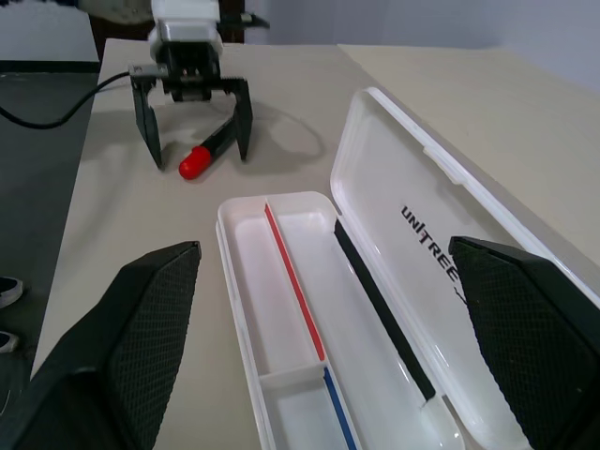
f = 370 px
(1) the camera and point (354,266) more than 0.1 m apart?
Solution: Yes
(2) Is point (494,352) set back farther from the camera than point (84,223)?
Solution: No
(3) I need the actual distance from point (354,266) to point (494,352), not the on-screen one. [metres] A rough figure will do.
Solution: 0.16 m
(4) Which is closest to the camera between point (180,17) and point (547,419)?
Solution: Point (547,419)
